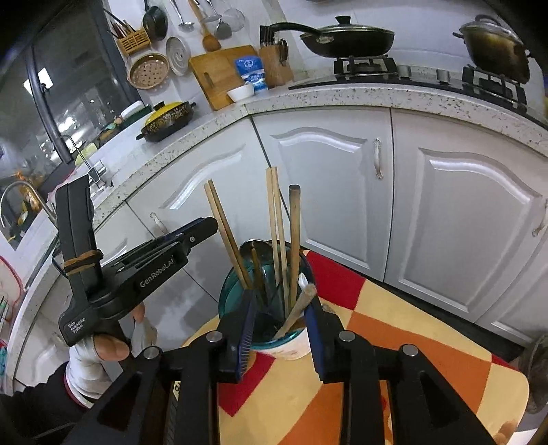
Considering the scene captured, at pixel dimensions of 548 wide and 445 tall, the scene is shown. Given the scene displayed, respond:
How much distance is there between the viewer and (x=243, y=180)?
69.2 cm

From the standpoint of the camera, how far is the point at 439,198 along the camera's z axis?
1.229ft

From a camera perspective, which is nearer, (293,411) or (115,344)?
(115,344)

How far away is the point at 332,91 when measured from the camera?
0.356 m

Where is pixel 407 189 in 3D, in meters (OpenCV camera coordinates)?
(0.322, -0.131, 0.433)

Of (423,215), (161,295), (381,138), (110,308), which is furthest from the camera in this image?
(161,295)

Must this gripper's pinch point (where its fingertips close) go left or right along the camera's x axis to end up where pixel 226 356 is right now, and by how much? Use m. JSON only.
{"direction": "left", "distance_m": 0.021}

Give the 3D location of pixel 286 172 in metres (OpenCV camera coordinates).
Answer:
(0.037, -0.251, 0.715)

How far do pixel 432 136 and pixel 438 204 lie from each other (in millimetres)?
170

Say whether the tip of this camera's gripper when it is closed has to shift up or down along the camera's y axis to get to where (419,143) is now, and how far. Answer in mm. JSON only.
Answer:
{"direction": "up", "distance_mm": 244}

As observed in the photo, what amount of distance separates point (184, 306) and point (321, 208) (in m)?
0.604

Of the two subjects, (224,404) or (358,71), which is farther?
(358,71)

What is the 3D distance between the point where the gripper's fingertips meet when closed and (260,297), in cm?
15.2

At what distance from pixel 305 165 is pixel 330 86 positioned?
27.9 centimetres

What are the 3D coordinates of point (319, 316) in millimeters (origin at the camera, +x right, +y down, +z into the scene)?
(22, 38, 102)

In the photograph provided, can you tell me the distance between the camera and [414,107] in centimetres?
26.4

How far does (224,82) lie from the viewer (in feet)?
2.252

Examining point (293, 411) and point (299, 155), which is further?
point (299, 155)

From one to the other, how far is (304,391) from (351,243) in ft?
1.987

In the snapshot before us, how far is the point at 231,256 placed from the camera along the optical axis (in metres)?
0.252

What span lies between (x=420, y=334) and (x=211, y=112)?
3.322 feet

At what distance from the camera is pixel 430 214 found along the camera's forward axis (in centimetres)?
42.4

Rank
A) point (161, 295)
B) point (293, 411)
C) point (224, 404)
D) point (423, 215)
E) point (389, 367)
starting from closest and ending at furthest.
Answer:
point (389, 367) → point (293, 411) → point (224, 404) → point (423, 215) → point (161, 295)

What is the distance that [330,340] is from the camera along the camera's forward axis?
85 mm

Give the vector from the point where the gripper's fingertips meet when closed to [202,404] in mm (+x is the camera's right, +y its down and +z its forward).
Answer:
(-24, 15, -80)

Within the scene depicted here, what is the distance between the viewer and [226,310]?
246 mm

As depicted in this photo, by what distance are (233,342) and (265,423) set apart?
252 mm
